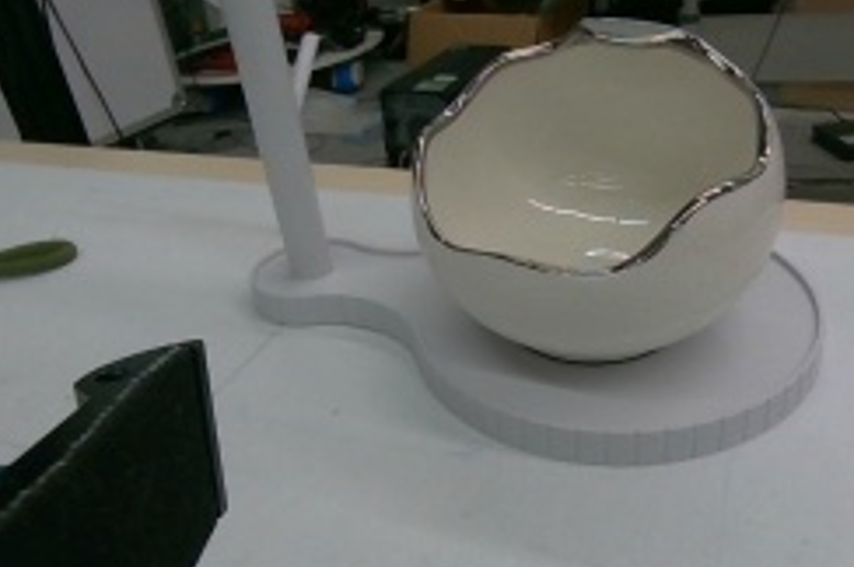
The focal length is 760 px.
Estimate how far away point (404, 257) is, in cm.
36.7
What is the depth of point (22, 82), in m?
1.172
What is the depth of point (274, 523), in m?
0.251
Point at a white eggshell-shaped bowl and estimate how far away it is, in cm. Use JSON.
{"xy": [603, 166], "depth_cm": 31.5}
